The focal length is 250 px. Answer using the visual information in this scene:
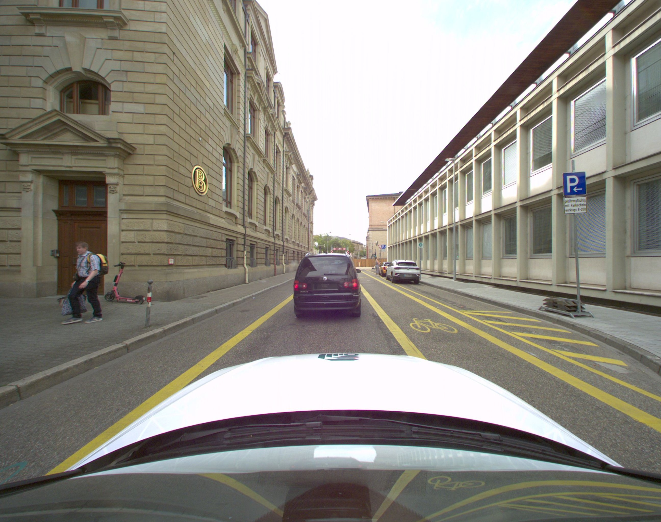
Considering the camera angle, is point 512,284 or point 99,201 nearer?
point 99,201

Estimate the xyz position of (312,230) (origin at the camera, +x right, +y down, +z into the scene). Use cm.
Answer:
(-474, -615, 5242)

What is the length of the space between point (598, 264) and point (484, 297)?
11.7 feet

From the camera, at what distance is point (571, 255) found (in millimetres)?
9247

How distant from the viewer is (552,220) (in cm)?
972

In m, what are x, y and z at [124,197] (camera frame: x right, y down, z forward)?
(-7.06, -2.04, 8.28)

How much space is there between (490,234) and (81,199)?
62.0ft

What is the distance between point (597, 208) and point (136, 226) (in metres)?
15.5

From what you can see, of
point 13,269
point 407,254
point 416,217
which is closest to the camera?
point 13,269

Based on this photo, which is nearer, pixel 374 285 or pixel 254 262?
pixel 374 285

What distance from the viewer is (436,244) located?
75.3 ft

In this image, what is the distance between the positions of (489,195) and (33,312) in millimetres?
19192

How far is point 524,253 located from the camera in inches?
452

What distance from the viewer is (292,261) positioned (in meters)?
31.3

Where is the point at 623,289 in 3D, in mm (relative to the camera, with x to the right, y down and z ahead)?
(8657, 882, 7413)

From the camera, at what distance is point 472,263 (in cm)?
1633

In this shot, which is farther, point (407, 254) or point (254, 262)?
point (407, 254)

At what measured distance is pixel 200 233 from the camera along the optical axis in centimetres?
1029

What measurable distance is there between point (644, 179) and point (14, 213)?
19272 mm

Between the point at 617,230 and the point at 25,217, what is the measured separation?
1858 centimetres

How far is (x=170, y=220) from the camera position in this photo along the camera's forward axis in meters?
8.57

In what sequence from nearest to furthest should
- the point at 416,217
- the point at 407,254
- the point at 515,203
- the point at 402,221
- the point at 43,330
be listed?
1. the point at 43,330
2. the point at 515,203
3. the point at 416,217
4. the point at 407,254
5. the point at 402,221

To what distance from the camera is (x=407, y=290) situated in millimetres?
12958
